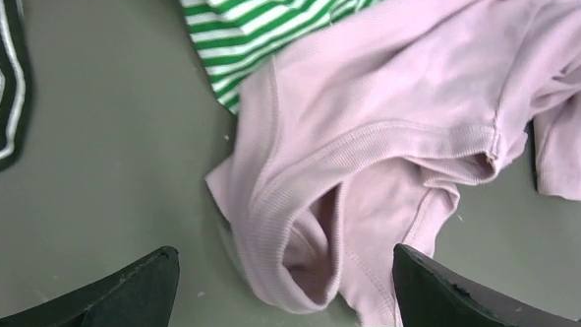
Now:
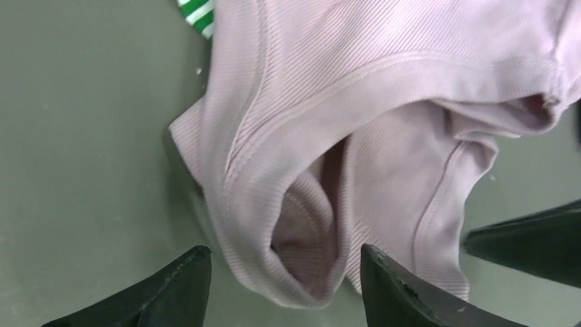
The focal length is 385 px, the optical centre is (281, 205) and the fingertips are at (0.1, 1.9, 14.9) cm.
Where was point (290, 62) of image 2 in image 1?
[295, 130]
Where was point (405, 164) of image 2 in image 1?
[385, 207]
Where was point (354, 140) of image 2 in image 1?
[344, 187]
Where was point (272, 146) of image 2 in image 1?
[283, 191]
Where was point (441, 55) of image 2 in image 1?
[408, 124]
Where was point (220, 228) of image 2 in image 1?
[243, 252]
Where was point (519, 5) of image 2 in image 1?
[467, 86]
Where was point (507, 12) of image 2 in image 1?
[458, 91]
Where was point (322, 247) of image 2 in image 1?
[320, 269]
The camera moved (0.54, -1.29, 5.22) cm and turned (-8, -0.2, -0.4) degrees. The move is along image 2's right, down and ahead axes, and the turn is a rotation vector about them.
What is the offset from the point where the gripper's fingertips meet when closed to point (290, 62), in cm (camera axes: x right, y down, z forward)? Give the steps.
In image 1: (295, 130)
Lens distortion: small, but there's too little parallax to triangulate reliably
Depth ≈ 16.0 cm
Right of the camera = (x - centre x) * depth / focal length = (290 - 281) * 16.0 / 385 = 0.4 cm
Down from the camera = (y - centre y) * depth / focal length = (62 - 205) * 16.0 / 385 = -5.9 cm
Offset = (right, down, depth) - fingertips = (0.4, -5.9, 16.0) - (0.1, 1.9, 14.9) = (0.3, -7.8, 1.1) cm
Between the fingers? no
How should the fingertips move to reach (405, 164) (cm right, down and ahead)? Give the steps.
In image 1: (385, 207)
Lens distortion: small
With the camera's turn undone = (385, 207) rotated by (8, 0.2, 0.4) degrees = (388, 154)
Parallax in x = 388 - 405 = -17 px
Pixels from centre = 388 - 281 = 107 px
Depth = (focal length * move right - pixels from centre * move ahead) / parallax = (385 * 0.54 - 107 * 5.22) / (-17) = (207.9 - 558.54) / (-17) = -350.64 / (-17) = 20.6 cm
Right of the camera = (x - centre x) * depth / focal length = (405 - 281) * 20.6 / 385 = 6.6 cm
Down from the camera = (y - centre y) * depth / focal length = (164 - 205) * 20.6 / 385 = -2.2 cm
Offset = (right, down, depth) - fingertips = (6.6, -2.2, 20.6) - (0.1, 1.9, 14.9) = (6.5, -4.1, 5.7) cm
Between the fingers? no
